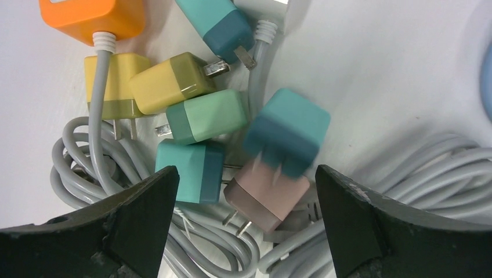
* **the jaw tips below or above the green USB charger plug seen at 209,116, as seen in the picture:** Below.
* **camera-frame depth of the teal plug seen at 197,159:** 7 inches.
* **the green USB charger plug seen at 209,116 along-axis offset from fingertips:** 1 inch.
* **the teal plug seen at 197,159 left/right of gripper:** Left.
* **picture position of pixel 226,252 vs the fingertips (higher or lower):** Lower.
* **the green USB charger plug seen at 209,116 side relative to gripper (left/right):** Left.
